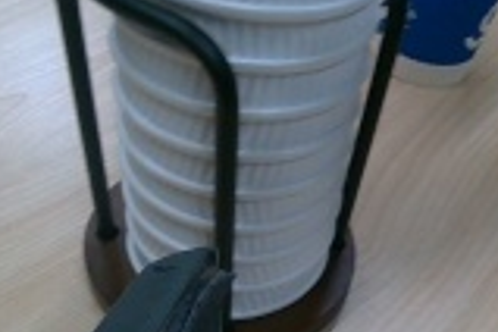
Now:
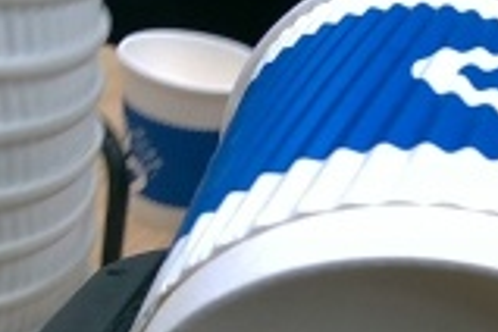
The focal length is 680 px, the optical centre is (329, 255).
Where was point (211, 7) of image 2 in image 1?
out of view
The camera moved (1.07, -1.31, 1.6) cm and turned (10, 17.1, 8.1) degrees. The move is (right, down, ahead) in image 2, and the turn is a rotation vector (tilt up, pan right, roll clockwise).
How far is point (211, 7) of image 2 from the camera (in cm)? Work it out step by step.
Match in image 1: out of view, so can't triangulate
Depth ≈ 74.0 cm
